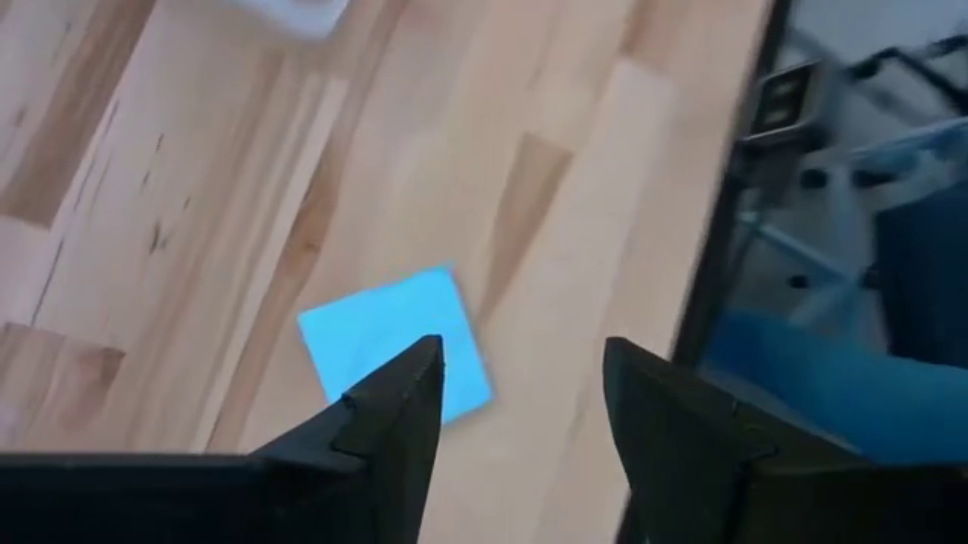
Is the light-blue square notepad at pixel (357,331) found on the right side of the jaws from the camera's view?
nope
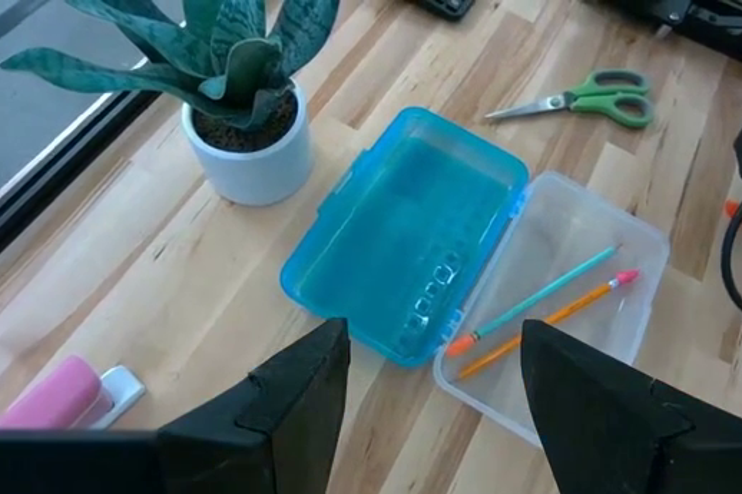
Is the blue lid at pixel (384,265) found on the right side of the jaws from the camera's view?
nope
